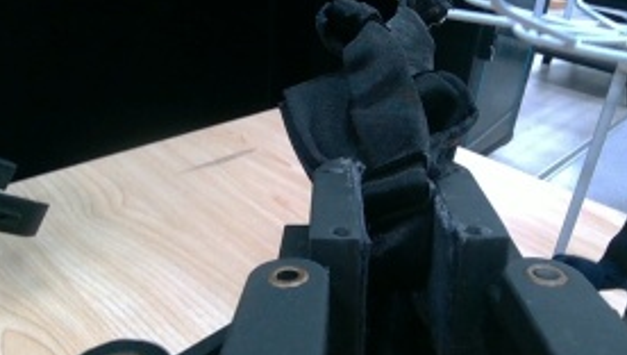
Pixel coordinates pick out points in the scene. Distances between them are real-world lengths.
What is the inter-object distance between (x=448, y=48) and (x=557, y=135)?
1140mm

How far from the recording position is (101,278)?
0.35m

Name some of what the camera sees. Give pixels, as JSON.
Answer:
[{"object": "white wire rack", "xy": [600, 133]}, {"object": "black bow tie", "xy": [380, 83]}]

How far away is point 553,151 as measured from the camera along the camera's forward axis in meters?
2.13

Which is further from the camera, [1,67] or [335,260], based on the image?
[1,67]

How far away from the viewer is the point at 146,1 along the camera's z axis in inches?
44.14

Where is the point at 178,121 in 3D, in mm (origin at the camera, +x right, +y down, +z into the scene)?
(-348, -145, 1311)

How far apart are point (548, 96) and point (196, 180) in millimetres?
2839

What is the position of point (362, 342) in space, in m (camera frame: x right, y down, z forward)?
(0.008, 0.026, 0.079)

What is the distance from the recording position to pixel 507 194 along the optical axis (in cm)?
48.9

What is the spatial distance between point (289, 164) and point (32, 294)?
255 mm

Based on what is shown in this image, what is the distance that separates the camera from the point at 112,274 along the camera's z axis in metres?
0.36

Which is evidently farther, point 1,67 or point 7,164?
point 1,67

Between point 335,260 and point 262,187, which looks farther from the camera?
point 262,187

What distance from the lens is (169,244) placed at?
388 millimetres

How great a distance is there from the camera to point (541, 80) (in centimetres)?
310.8

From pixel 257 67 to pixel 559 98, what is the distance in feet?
6.91

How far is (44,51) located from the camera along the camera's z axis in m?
1.01
